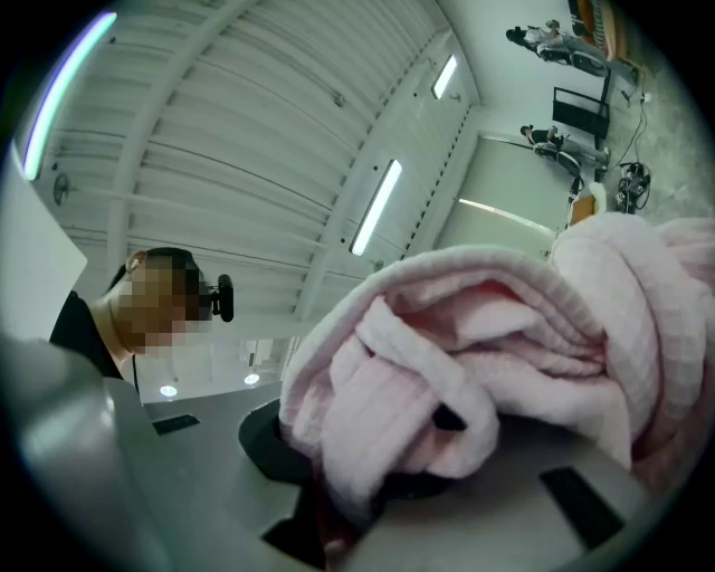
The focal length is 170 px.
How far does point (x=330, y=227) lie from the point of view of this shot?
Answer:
About 1.90 meters.
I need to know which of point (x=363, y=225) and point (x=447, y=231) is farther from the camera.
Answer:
Point (x=447, y=231).
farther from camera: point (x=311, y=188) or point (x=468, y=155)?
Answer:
Point (x=468, y=155).
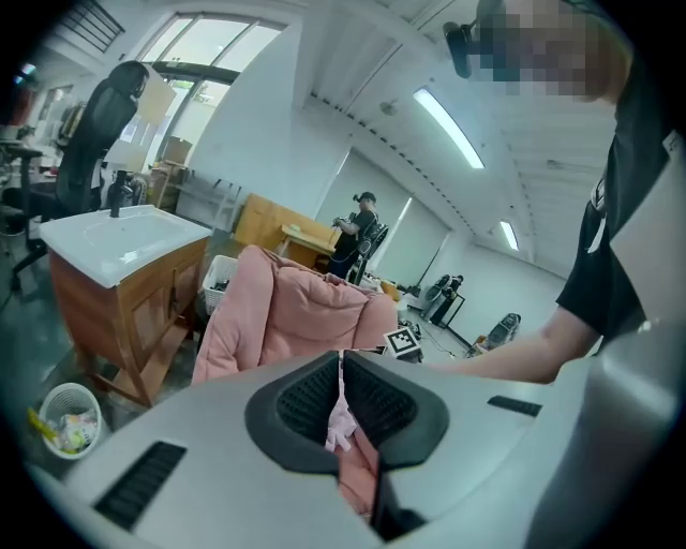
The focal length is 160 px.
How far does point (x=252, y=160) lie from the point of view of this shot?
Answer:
About 2.12 meters.
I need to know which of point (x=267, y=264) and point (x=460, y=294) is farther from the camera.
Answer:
Point (x=460, y=294).
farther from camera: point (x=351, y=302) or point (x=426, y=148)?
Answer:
Point (x=426, y=148).
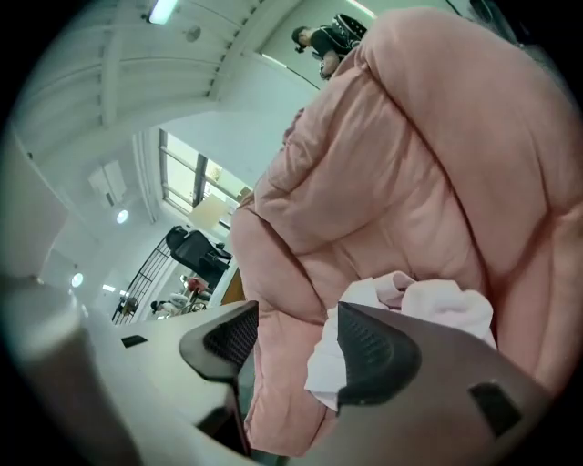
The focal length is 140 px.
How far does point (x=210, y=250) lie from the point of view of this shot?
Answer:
About 1.39 meters.
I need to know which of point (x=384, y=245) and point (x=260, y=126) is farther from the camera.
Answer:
Point (x=260, y=126).
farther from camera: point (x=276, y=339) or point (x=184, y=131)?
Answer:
Point (x=184, y=131).
